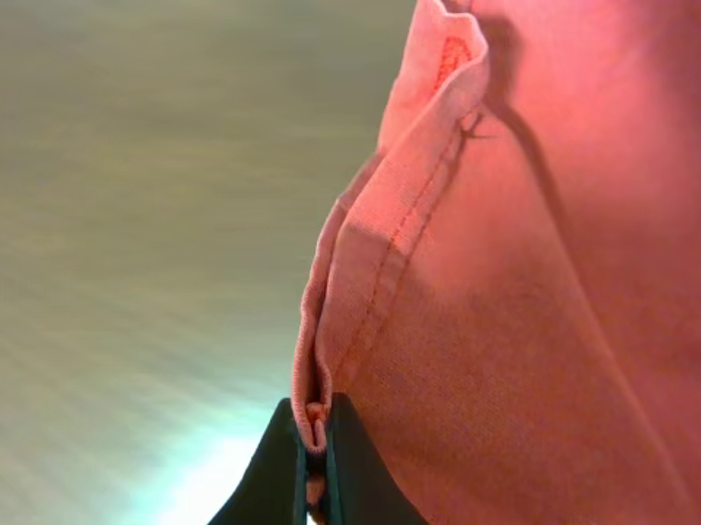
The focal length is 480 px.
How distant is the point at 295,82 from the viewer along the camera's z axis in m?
0.159

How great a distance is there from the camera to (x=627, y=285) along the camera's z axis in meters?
0.129

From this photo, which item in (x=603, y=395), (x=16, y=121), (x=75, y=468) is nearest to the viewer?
(x=603, y=395)

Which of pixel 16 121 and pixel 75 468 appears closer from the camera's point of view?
pixel 75 468

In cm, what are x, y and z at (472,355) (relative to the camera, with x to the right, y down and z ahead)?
(3.2, 2.4, 12.7)

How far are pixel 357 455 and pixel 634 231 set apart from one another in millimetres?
101

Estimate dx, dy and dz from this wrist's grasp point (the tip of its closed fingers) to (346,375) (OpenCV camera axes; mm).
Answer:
(7, -4, 34)

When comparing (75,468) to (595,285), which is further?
(75,468)

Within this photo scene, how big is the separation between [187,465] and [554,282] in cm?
12.7

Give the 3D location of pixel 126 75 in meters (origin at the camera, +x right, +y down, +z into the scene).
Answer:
(-0.086, -0.072, 0.174)

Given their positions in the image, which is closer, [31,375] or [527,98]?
[527,98]

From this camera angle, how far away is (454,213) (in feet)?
0.437

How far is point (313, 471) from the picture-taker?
0.067 metres

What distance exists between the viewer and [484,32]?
0.141m

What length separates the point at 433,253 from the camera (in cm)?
13.2

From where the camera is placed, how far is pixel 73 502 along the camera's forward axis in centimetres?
15.9

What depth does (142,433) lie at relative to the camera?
15.7 cm

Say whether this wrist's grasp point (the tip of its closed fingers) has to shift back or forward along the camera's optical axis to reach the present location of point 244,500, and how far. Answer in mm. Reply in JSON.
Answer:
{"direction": "back", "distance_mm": 38}

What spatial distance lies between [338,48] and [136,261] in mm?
102

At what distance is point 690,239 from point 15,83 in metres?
0.243

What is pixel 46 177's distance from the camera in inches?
6.96

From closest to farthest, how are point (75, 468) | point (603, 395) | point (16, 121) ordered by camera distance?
point (603, 395) < point (75, 468) < point (16, 121)

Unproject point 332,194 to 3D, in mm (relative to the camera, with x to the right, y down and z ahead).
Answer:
(-6, -22, 152)

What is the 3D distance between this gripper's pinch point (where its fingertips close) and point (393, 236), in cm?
5.9

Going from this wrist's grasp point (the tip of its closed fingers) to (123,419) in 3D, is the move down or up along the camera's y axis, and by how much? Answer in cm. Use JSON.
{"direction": "down", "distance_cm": 2.0}

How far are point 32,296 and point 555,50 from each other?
0.648 ft
